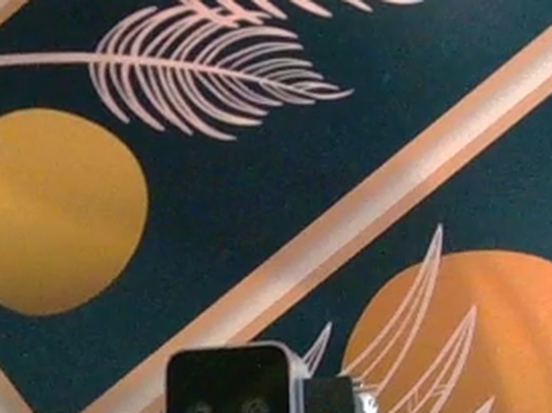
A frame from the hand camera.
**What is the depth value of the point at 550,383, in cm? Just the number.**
65.3

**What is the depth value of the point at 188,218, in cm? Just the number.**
67.4

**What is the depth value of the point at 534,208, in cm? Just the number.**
66.0

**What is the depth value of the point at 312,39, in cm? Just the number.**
67.5

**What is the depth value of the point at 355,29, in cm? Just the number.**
67.4

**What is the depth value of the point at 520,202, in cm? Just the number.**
66.1

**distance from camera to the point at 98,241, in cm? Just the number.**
67.7

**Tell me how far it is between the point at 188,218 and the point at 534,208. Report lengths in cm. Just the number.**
28.0

